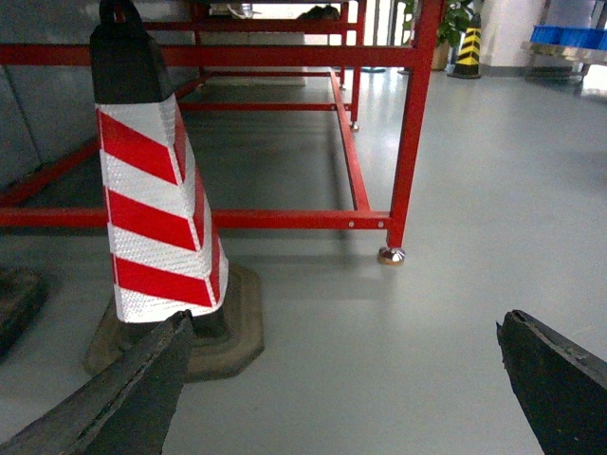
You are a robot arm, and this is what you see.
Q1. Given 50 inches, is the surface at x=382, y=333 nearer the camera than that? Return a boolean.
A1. true

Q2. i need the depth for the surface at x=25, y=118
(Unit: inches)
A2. Estimated at 55.3 inches.

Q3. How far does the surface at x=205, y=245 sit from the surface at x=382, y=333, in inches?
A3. About 17.4 inches apart.

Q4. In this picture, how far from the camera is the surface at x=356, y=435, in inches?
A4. 26.1 inches, roughly.

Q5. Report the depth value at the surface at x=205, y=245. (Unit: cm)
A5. That's 74.7 centimetres.

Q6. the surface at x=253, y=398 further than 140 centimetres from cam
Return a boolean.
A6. false

